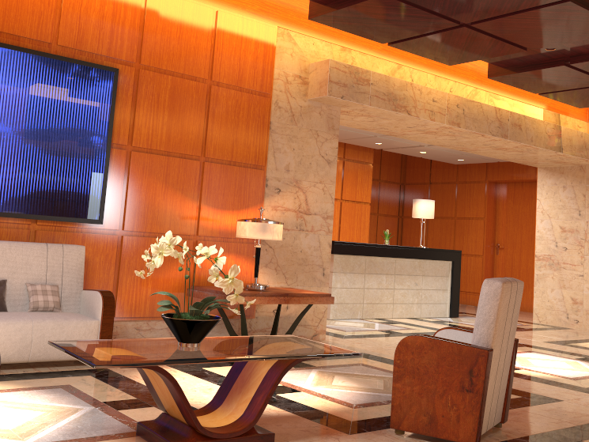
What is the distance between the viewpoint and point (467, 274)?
1524 cm

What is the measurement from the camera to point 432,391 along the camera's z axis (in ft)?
13.5

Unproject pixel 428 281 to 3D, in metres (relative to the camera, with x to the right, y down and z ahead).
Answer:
(2.22, 0.99, 11.70)

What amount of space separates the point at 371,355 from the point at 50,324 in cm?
324

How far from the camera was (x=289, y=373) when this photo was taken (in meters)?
5.99

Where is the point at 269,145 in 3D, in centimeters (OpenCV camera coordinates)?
(-27, -84, 770)

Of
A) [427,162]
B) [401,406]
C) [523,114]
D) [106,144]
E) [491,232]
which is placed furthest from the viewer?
[427,162]

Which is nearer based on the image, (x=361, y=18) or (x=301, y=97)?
(x=361, y=18)

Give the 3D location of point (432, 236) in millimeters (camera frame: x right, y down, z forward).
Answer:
(3174, 340, 16077)

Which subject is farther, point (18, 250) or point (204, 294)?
point (204, 294)

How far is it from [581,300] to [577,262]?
629mm

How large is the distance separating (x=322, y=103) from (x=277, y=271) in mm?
2028

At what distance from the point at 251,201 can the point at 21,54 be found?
2.71 meters

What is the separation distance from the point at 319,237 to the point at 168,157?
2.15 m

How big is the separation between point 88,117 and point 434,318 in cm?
731

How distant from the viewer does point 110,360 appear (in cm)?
334

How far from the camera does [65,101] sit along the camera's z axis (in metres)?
6.19

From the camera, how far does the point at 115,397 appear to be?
475 centimetres

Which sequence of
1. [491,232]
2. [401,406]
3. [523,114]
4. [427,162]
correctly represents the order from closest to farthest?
[401,406] → [523,114] → [491,232] → [427,162]

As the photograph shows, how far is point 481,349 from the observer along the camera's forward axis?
3997mm

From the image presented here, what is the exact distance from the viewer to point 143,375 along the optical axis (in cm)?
391

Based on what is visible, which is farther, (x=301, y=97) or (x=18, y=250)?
(x=301, y=97)

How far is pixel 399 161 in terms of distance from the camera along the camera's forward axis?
1686cm
